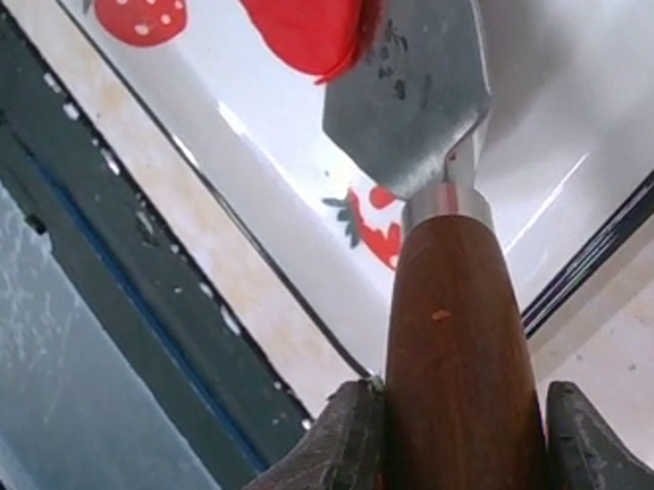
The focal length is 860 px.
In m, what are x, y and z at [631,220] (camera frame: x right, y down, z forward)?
(0.075, -0.006, 0.203)

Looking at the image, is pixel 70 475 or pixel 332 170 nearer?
pixel 332 170

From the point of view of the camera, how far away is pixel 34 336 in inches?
23.80

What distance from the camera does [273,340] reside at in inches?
14.79

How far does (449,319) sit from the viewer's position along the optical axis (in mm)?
140

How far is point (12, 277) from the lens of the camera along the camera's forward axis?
583 mm

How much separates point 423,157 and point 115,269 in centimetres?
26.9

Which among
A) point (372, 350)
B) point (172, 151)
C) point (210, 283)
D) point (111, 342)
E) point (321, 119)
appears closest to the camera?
point (321, 119)

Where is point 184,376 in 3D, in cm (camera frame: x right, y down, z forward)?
(-6.9, 6.6, 44.7)

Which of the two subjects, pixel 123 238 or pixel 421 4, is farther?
pixel 123 238

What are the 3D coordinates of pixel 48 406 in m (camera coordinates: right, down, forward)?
(-0.194, 0.116, 0.653)

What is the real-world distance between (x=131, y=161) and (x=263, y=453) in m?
0.15

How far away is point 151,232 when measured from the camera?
420 mm

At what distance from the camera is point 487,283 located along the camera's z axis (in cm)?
14.8

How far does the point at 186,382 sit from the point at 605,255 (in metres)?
0.28

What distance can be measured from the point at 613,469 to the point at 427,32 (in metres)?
0.14

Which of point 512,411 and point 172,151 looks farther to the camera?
point 172,151

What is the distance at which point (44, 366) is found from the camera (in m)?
0.61

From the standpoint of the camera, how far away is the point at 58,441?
66.7 cm

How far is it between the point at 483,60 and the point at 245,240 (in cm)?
17.5

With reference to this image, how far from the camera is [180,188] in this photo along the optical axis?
0.38m

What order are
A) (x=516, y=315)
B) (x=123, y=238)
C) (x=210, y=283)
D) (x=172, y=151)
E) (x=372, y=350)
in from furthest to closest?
(x=123, y=238) > (x=210, y=283) > (x=172, y=151) > (x=372, y=350) > (x=516, y=315)

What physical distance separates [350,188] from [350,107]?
0.04 metres
